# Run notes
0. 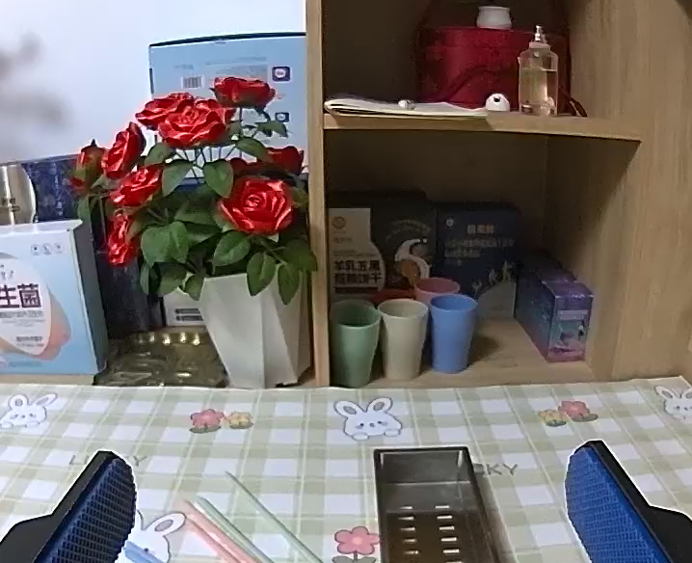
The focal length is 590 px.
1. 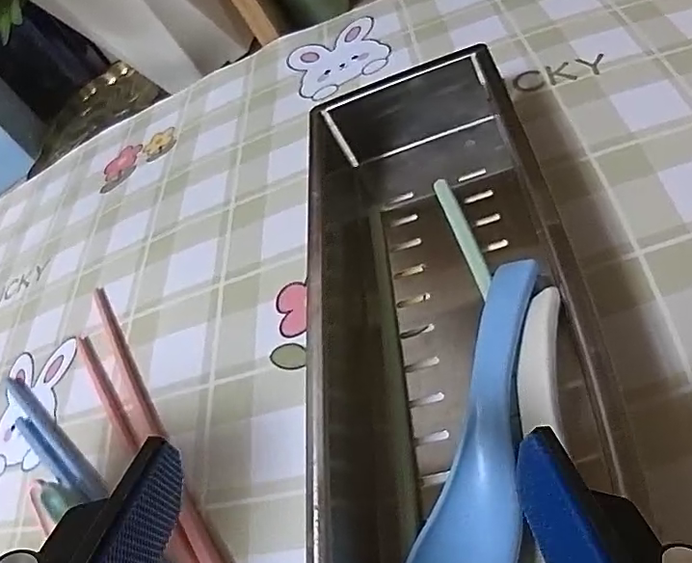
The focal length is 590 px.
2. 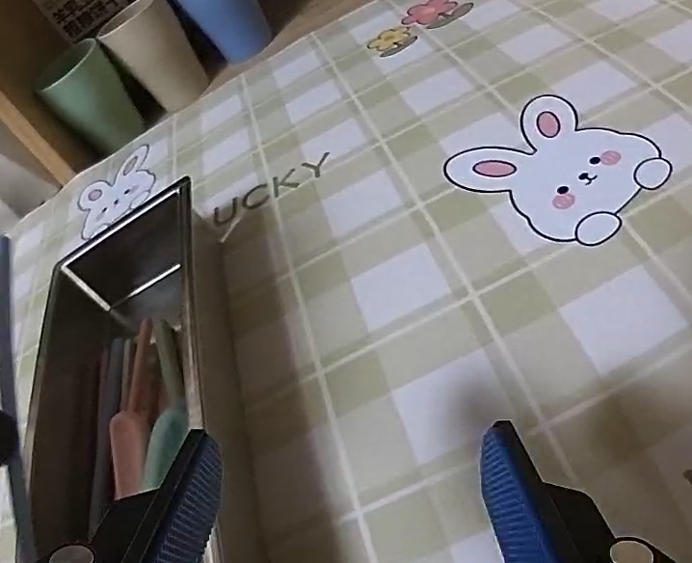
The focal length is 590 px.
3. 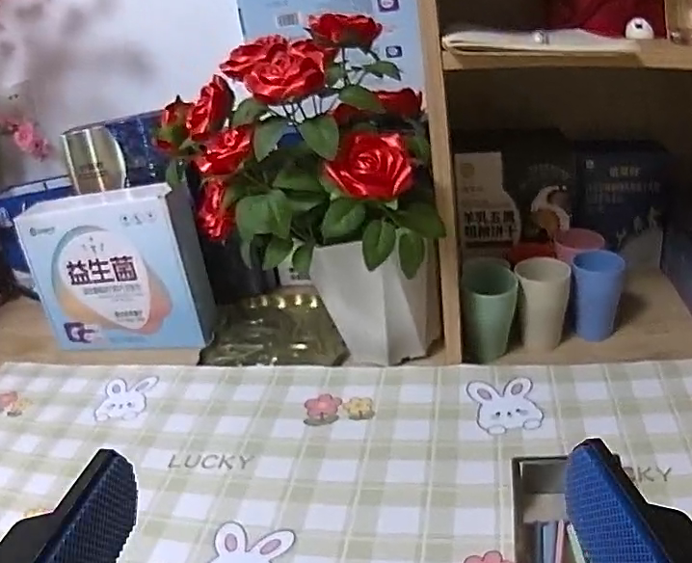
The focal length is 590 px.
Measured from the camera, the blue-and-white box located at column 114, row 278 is 0.82 metres away.
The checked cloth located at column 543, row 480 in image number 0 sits 0.59 metres from the camera.
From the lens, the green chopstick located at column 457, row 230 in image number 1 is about 0.26 metres away.
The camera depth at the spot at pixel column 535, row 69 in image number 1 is 0.31 metres.
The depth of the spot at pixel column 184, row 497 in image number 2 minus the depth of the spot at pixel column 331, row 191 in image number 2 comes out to -0.21 metres.
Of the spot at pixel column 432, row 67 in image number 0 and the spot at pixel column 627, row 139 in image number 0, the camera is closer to the spot at pixel column 627, row 139 in image number 0.
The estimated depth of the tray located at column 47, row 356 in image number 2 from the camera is 0.26 metres.
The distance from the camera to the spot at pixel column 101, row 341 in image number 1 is 0.33 metres.
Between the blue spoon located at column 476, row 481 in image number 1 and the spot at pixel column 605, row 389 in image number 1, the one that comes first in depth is the spot at pixel column 605, row 389 in image number 1.
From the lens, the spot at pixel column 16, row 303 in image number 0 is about 0.83 metres away.
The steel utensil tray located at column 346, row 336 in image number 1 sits 0.22 metres from the camera.
